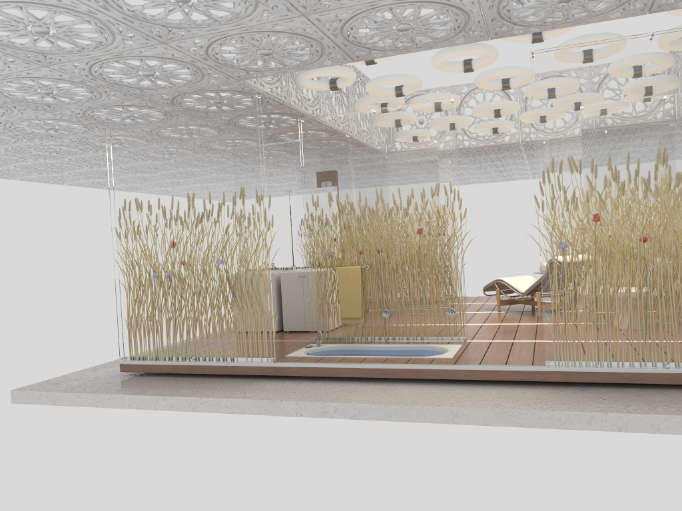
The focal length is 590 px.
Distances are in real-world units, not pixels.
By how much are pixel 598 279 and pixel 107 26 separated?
4.21 metres

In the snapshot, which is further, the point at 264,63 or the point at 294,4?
the point at 264,63

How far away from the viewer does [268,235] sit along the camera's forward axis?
227 inches

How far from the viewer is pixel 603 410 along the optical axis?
4.17 m

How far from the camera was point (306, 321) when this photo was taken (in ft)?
25.2

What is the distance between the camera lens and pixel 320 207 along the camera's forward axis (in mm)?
6825

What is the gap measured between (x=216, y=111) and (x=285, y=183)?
258cm

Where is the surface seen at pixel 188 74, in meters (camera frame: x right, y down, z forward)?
(-1.44, -1.71, 5.55)

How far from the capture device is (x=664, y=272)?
4569 millimetres

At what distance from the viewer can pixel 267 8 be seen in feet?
13.6

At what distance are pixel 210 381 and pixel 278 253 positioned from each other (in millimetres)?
2877

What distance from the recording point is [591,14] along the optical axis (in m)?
4.61

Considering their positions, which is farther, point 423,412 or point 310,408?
point 310,408

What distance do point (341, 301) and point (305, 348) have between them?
699 mm

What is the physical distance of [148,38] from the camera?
15.0 ft

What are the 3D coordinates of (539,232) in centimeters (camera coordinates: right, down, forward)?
(164, -19, 486)

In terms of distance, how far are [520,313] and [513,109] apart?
3053mm

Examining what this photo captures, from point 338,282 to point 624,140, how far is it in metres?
3.28

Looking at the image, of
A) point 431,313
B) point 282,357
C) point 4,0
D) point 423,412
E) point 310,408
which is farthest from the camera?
point 431,313

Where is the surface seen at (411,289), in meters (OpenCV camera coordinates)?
(0.77, 0.38, 6.51)

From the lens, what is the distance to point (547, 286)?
485cm

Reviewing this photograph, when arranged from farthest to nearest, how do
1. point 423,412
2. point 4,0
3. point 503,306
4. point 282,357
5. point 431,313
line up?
1. point 503,306
2. point 431,313
3. point 282,357
4. point 423,412
5. point 4,0

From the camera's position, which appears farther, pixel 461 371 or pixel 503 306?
pixel 503 306
